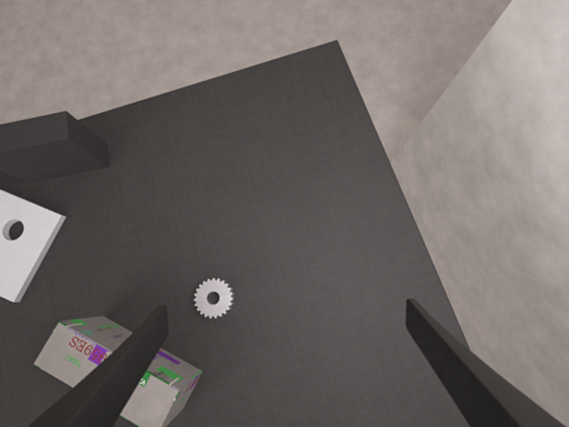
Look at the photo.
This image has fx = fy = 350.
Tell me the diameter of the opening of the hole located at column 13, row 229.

~1.0 inches.

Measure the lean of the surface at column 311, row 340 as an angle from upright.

~90°.

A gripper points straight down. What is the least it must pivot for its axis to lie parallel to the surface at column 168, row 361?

~0°.

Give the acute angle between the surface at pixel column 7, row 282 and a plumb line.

~90°.

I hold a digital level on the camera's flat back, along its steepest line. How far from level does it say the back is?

~13°.

